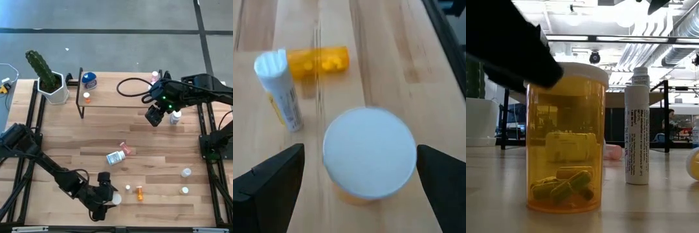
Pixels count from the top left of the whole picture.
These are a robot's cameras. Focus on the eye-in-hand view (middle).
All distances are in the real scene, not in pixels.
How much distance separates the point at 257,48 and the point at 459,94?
0.21 meters

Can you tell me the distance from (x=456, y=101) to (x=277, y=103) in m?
0.16

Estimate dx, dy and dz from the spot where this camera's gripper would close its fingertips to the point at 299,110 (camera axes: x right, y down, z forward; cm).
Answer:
(-4.6, -2.4, 4.6)

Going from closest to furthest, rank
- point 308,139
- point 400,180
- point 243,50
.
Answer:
point 400,180, point 308,139, point 243,50

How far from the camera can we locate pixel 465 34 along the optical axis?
1494 millimetres

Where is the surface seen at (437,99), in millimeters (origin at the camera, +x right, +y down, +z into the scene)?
(82, -16, 196)

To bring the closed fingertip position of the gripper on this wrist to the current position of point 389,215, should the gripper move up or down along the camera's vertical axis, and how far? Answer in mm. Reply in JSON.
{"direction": "down", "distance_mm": 49}

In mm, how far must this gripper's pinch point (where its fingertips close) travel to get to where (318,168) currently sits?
62

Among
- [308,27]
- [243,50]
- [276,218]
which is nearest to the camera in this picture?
[276,218]

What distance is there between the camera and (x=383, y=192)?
89mm

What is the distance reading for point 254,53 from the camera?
21.3cm

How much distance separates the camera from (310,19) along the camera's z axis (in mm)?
244

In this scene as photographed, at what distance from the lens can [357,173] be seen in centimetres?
9.3

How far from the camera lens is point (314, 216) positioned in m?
0.14

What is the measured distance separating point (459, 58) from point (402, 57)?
0.195ft

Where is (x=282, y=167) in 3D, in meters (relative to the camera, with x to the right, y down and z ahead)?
(-0.024, 0.019, 0.075)

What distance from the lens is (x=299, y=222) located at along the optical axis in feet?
0.46

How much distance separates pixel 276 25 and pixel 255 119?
0.396 ft

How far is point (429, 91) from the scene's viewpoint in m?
0.20

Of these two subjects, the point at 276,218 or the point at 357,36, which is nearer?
the point at 276,218

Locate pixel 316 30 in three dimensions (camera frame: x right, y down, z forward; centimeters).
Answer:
(-3.7, -9.7, 23.5)

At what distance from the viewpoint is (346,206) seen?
14.6 cm

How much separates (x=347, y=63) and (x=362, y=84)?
0.081 feet

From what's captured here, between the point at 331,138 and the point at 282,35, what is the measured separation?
0.571 feet

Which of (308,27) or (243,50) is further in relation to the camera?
(308,27)

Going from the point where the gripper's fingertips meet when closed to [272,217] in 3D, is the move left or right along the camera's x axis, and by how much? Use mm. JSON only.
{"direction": "left", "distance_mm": 33}

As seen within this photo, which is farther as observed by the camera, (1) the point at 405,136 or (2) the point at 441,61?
(2) the point at 441,61
